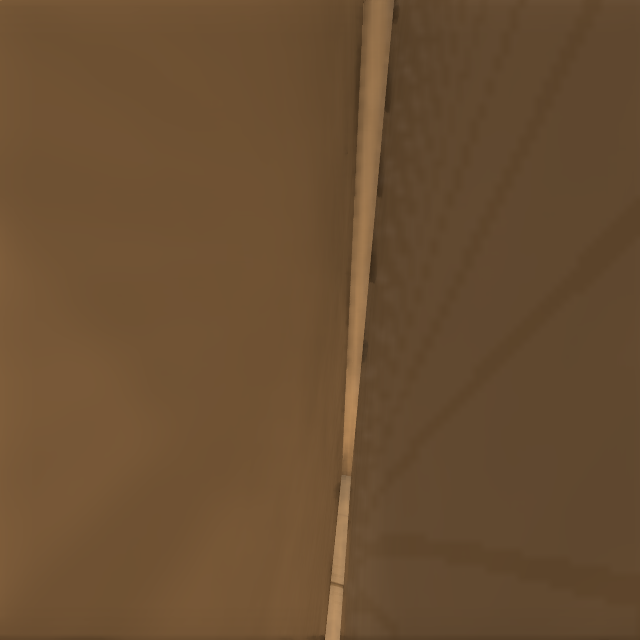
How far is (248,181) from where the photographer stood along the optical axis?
0.371 feet

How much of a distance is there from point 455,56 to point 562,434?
0.103 meters

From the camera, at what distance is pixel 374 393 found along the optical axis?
0.268m

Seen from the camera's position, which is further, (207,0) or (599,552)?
(207,0)

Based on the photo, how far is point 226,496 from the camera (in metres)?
0.115

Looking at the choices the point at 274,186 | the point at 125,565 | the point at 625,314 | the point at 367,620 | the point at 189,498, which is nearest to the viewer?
the point at 625,314

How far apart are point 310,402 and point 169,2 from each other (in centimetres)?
32.3

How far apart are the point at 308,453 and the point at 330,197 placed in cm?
37.3

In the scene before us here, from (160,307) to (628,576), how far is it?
0.296 feet

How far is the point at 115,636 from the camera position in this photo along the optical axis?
0.063 m

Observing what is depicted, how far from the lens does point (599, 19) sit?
0.96 inches

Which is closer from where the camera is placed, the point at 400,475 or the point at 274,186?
the point at 400,475

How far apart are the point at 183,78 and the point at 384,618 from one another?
22.9 cm

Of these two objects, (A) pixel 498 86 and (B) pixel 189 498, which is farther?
(B) pixel 189 498

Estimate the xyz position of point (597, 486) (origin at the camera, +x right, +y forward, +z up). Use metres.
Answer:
(0.025, 0.021, -0.015)

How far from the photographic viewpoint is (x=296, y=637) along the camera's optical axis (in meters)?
0.353

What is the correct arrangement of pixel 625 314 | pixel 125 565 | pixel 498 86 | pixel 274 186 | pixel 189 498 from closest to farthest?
pixel 625 314, pixel 498 86, pixel 125 565, pixel 189 498, pixel 274 186

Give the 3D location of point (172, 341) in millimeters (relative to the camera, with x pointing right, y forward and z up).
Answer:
(-47, 75, -7)

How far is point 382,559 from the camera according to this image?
129 millimetres

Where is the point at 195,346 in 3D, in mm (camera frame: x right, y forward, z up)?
(-45, 85, -10)

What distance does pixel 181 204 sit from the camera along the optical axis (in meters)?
0.074

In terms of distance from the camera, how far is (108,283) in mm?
54

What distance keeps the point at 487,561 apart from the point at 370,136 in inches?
39.03
